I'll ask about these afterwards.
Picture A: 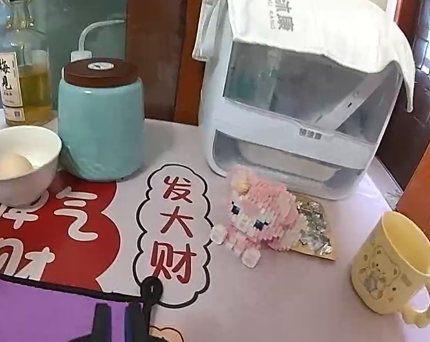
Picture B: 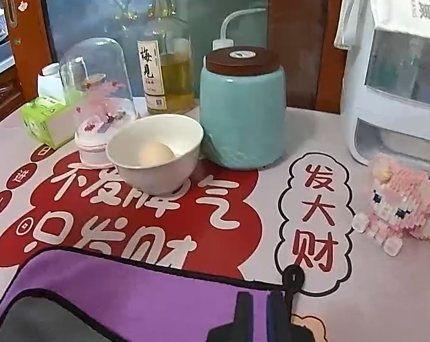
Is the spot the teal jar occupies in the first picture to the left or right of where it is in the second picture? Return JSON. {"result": "left"}
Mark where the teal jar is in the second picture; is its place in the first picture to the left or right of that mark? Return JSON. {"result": "left"}
